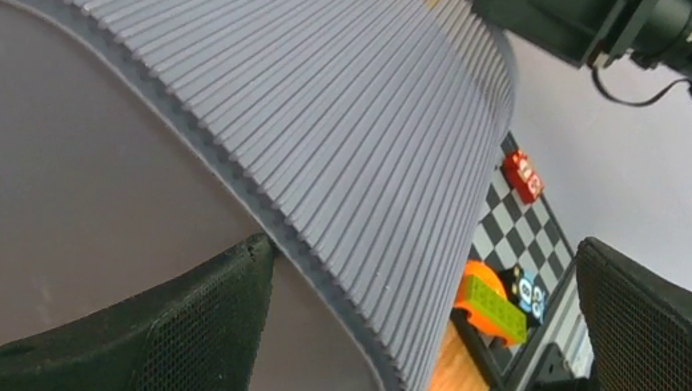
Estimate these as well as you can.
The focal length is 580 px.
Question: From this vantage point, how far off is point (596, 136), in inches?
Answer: 31.1 inches

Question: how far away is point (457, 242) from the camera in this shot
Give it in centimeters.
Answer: 21.7 centimeters

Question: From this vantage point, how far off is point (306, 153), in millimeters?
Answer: 165 millimeters

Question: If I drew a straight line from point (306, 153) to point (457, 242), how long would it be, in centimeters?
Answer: 8.0 centimeters

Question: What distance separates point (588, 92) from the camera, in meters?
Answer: 0.773 meters

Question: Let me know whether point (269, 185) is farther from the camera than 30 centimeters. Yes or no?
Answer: No

